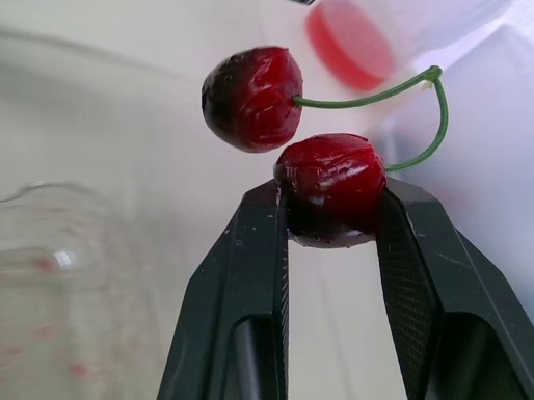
Query: Does the cherry seen at (251, 110) measure less than 4.3 cm from side to side?
Result: yes
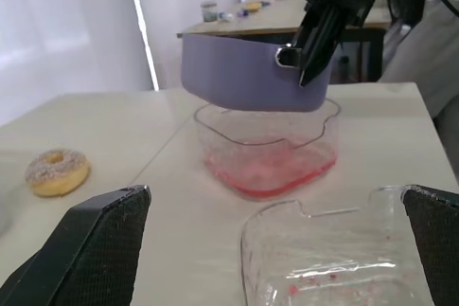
Query: Does the sprinkled doughnut measure less than 10 cm from side to side?
Result: yes
